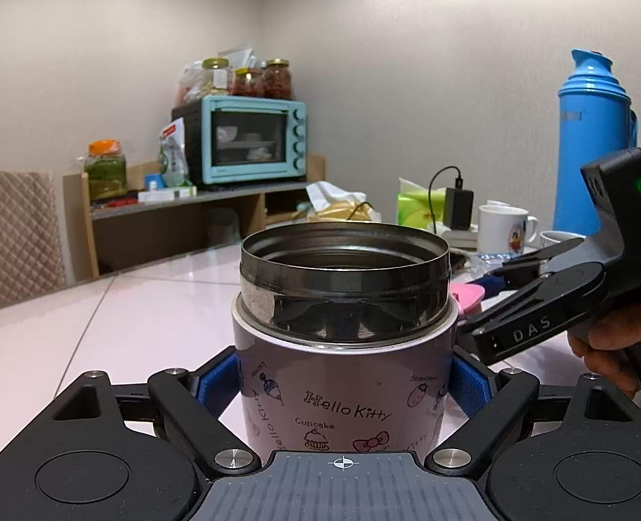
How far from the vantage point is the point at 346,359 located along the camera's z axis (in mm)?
92

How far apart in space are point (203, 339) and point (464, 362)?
0.854 ft

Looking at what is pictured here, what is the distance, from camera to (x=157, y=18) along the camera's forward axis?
1.062 metres

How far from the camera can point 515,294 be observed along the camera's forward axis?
0.619ft

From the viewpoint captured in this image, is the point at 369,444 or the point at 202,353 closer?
the point at 369,444

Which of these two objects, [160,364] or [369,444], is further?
[160,364]

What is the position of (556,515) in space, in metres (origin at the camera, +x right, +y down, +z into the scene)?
(0.036, 0.041, 0.039)

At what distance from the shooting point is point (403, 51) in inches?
40.37

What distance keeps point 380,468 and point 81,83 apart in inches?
52.59

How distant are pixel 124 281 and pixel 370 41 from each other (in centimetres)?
107.5

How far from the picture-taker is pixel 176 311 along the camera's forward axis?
375mm

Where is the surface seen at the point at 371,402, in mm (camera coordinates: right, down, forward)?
(14, 41, 100)

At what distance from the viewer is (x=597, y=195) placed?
0.608 ft

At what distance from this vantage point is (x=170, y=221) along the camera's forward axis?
1.208 metres

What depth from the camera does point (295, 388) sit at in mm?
101

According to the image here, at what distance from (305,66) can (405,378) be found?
1427 mm

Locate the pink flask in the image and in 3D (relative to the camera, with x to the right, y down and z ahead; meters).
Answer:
(346, 380), at (0.007, 0.032, 0.096)

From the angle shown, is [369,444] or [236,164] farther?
[236,164]
